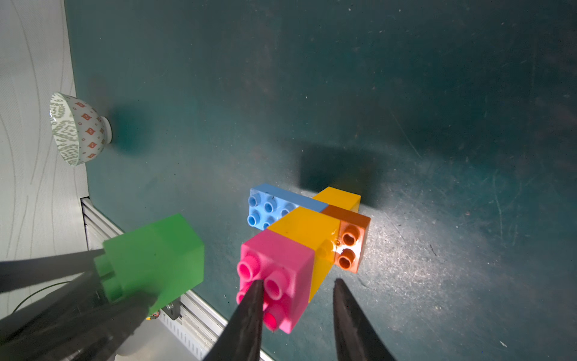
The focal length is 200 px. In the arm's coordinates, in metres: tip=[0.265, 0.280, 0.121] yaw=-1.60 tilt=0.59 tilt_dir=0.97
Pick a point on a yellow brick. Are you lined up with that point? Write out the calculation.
Yellow brick: at (339, 198)
Going straight down, the gripper lands at: (294, 292)
Gap right in the image ≈ -0.006 m (measured in the arm's xy plane; from this camera angle, the point appears right of the landing spot)
Gap up in the image ≈ 0.021 m
Image right, in the arm's axes = (cos(yaw), sin(yaw)) = (cos(-1.60), sin(-1.60)) = (-0.029, -1.000)
Image up, in the arm's axes = (-sin(yaw), cos(yaw)) = (1.000, -0.029)
Move = gap right * image right + gap up * image up = -0.006 * (-0.029, -1.000) + 0.021 * (1.000, -0.029) = (0.021, 0.005) m
New position = tip + move = (0.265, 0.280) + (0.021, 0.005) = (0.286, 0.285) m
Length of the move = sqrt(0.021^2 + 0.005^2) = 0.022 m
Lined up (within 0.02 m)? 0.022 >= 0.02, so no
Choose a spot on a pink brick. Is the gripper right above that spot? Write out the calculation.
Pink brick: at (277, 260)
Going straight down, the gripper lands at: (294, 292)
Gap right in the image ≈ -0.005 m
Gap up in the image ≈ 0.017 m
Image right, in the arm's axes = (cos(yaw), sin(yaw)) = (cos(-1.60), sin(-1.60)) = (-0.029, -1.000)
Image up, in the arm's axes = (-sin(yaw), cos(yaw)) = (1.000, -0.029)
Move = gap right * image right + gap up * image up = -0.005 * (-0.029, -1.000) + 0.017 * (1.000, -0.029) = (0.017, 0.005) m
New position = tip + move = (0.265, 0.280) + (0.017, 0.005) = (0.282, 0.285) m
Length of the move = sqrt(0.017^2 + 0.005^2) = 0.018 m
Lined up (within 0.02 m)? 0.018 < 0.02, so yes
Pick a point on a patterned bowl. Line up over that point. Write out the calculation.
Patterned bowl: at (81, 129)
Going straight down, the gripper lands at: (294, 292)
Gap right in the image ≈ -0.433 m
Gap up in the image ≈ 0.082 m
Image right, in the arm's axes = (cos(yaw), sin(yaw)) = (cos(-1.60), sin(-1.60)) = (-0.029, -1.000)
Image up, in the arm's axes = (-sin(yaw), cos(yaw)) = (1.000, -0.029)
Move = gap right * image right + gap up * image up = -0.433 * (-0.029, -1.000) + 0.082 * (1.000, -0.029) = (0.095, 0.431) m
New position = tip + move = (0.265, 0.280) + (0.095, 0.431) = (0.360, 0.711) m
Length of the move = sqrt(0.095^2 + 0.431^2) = 0.441 m
Already lined up (within 0.02 m)? 0.441 >= 0.02, so no
